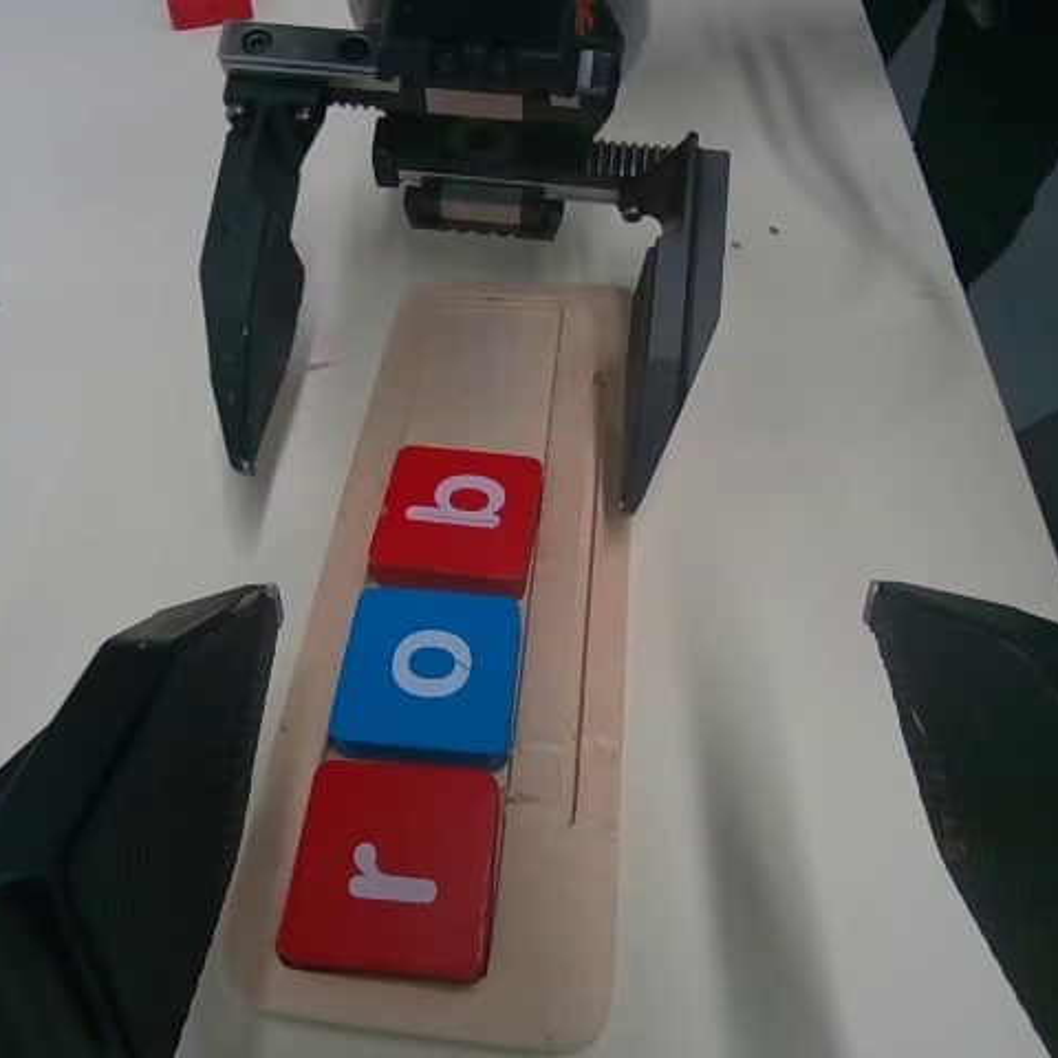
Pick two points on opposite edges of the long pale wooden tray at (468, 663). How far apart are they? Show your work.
Actual size ≈ 5.9 cm
Opposite edges: (298, 657), (621, 670)
Apparent size = √((621 − 298)² + (670 − 657)²) = 323 px
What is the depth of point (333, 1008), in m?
0.125
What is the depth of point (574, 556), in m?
0.171
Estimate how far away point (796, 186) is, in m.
0.248
